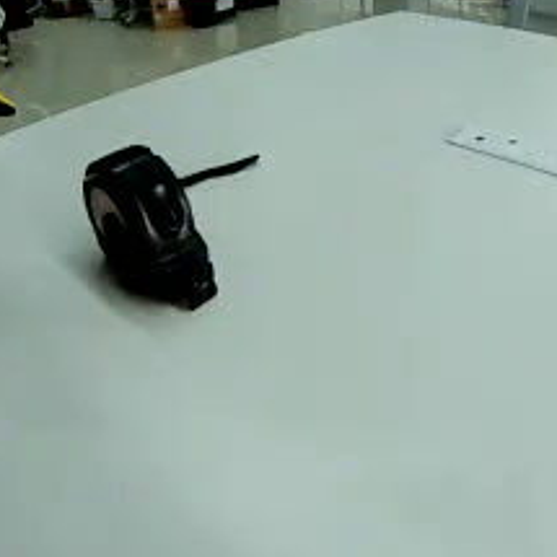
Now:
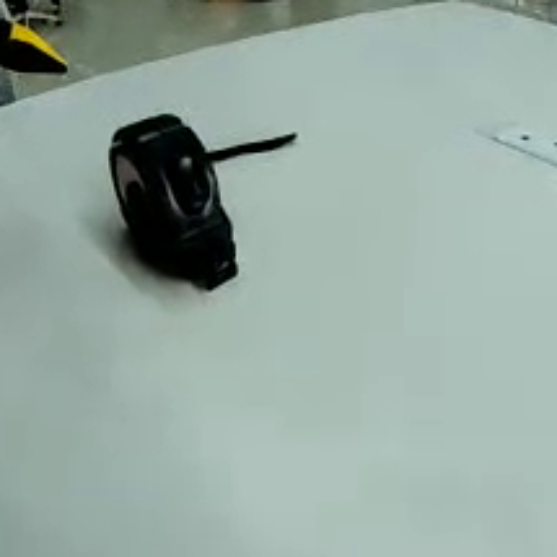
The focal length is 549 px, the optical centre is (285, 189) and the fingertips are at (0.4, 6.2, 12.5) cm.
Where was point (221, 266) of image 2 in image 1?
[200, 286]
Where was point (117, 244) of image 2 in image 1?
[96, 273]
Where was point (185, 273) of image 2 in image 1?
[166, 296]
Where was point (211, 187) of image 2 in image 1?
[185, 212]
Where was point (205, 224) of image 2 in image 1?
[182, 247]
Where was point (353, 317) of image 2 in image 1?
[333, 324]
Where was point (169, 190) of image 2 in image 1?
[146, 217]
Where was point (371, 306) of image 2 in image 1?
[349, 313]
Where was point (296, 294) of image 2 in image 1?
[276, 309]
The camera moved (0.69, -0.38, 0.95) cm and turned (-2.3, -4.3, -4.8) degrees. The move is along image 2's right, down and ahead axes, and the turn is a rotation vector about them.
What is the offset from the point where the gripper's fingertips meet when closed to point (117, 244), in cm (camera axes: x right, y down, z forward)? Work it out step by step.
In image 1: (96, 273)
Lens distortion: too large to triangulate
Depth: about 36.1 cm
Right of the camera: about -11.4 cm
Down from the camera: about 3.7 cm
Offset = (right, down, depth) - fingertips = (-11.4, 3.7, 36.1) - (0.4, 6.2, 12.5) = (-11.8, -2.5, 23.6) cm
Between the fingers? no
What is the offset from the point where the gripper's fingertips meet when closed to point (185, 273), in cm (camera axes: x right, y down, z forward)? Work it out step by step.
In image 1: (166, 296)
Lens distortion: too large to triangulate
Depth: about 32.5 cm
Right of the camera = (x - centre x) * depth / focal length = (185 - 285) * 32.5 / 549 = -5.9 cm
Down from the camera = (y - centre y) * depth / focal length = (273 - 189) * 32.5 / 549 = 5.0 cm
Offset = (right, down, depth) - fingertips = (-5.9, 5.0, 32.5) - (0.4, 6.2, 12.5) = (-6.3, -1.2, 20.0) cm
Between the fingers? no
